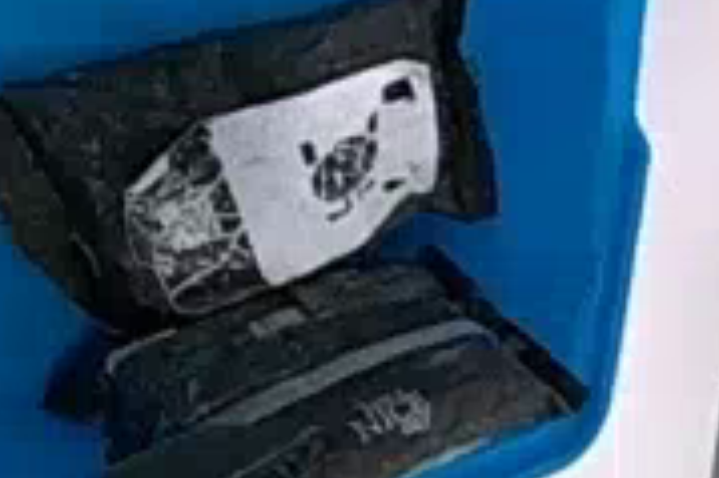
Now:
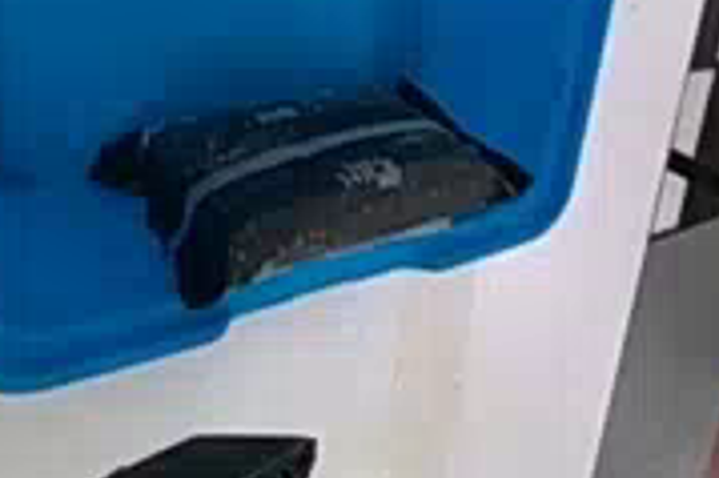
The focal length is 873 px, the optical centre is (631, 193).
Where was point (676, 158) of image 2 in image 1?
out of view
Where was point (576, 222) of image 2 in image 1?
[631, 415]
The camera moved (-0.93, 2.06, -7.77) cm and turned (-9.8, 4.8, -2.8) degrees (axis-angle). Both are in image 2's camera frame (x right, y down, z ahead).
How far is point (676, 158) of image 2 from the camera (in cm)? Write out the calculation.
Same point in image 1: out of view, so can't triangulate
Depth by eye ≈ 192.1 cm
